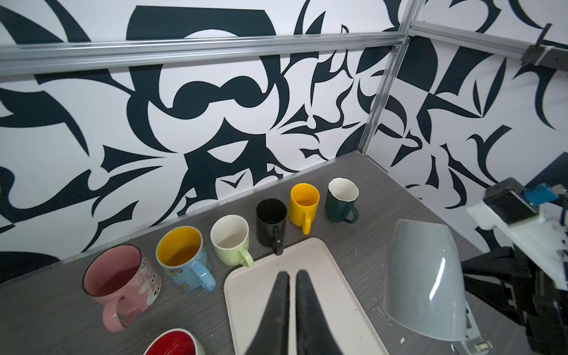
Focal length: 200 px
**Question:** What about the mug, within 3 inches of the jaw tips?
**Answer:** No.

